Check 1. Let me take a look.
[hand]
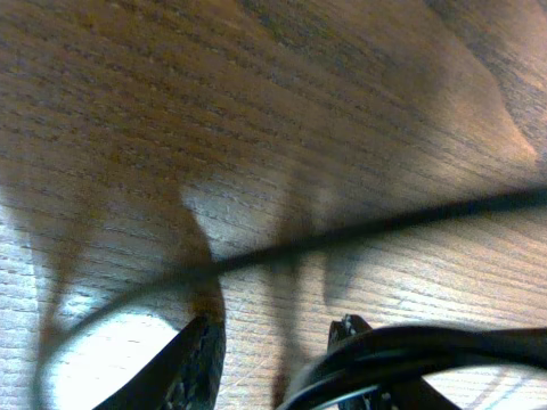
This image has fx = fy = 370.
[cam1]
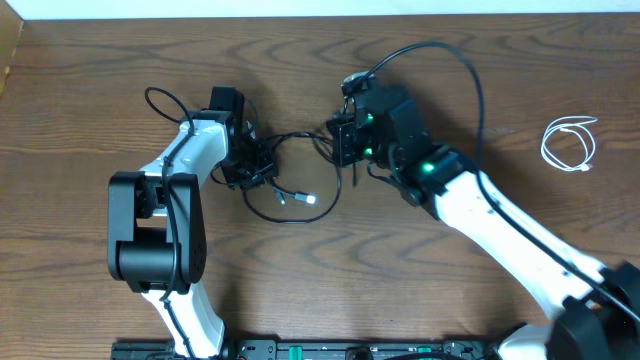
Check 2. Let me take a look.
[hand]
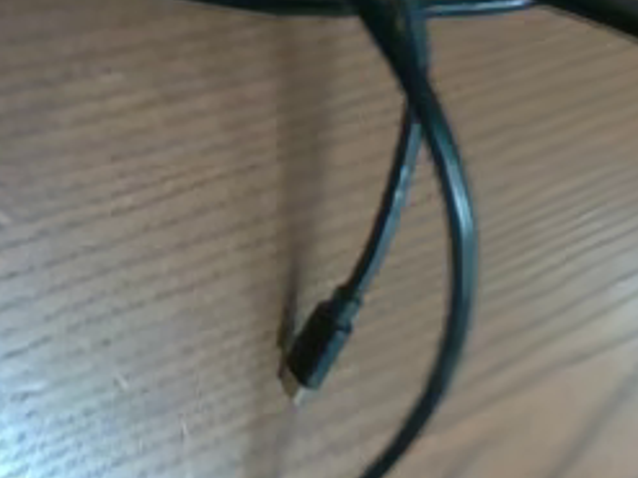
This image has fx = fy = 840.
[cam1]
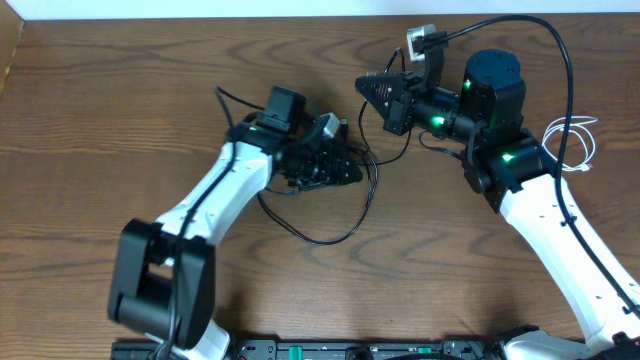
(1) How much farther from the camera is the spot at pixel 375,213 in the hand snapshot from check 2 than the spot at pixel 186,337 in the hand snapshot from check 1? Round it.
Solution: 13 centimeters
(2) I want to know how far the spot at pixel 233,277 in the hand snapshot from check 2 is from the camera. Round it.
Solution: 19 centimeters
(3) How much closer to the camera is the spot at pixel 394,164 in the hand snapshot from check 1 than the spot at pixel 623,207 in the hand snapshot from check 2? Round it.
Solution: 18 centimeters
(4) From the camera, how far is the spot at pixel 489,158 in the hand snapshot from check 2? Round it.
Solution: 23 centimeters
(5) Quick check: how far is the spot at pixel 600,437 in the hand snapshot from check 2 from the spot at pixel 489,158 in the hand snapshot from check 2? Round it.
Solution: 12 centimeters
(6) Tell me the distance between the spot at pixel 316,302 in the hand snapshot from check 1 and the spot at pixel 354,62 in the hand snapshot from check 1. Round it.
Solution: 6 centimeters
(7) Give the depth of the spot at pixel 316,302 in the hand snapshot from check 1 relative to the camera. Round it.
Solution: 10 centimeters
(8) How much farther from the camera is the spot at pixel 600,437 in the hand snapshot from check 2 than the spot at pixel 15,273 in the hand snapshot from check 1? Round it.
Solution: 21 centimeters
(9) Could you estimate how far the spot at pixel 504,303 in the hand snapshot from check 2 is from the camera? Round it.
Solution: 24 centimeters
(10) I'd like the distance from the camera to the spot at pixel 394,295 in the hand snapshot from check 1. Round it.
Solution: 11 centimeters
